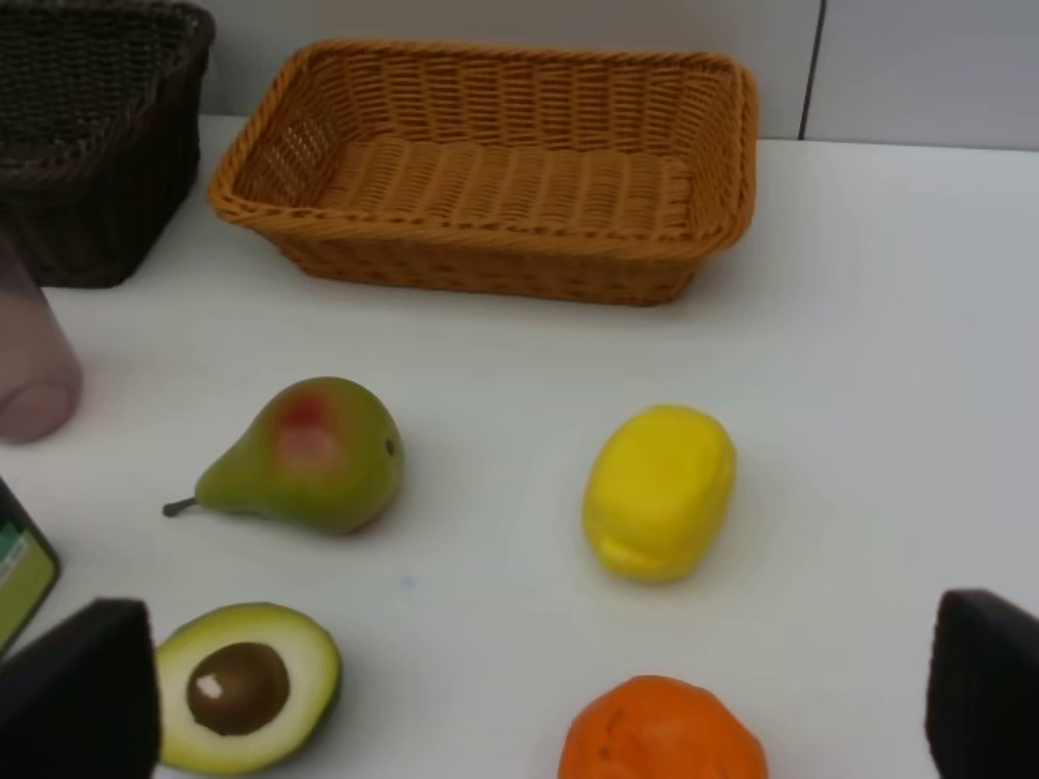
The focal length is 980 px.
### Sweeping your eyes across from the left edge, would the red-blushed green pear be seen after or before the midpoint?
Before.

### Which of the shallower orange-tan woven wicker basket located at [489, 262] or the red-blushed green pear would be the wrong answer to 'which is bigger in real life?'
The red-blushed green pear.

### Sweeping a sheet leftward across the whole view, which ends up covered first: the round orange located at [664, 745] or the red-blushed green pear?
The round orange.

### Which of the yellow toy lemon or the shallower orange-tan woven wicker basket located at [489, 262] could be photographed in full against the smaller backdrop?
The yellow toy lemon.

